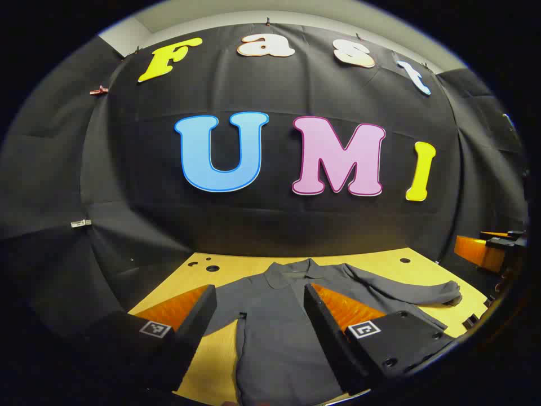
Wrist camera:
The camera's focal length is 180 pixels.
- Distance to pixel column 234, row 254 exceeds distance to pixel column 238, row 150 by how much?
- About 5.4 inches.
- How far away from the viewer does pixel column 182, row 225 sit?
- Looks like 26.7 inches.
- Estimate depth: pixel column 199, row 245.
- It's 28.5 inches away.
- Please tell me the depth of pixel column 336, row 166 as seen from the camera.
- It's 23.9 inches away.
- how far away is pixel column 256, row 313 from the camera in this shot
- About 14.8 inches from the camera.
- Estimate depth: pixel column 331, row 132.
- Roughly 22.9 inches from the viewpoint.
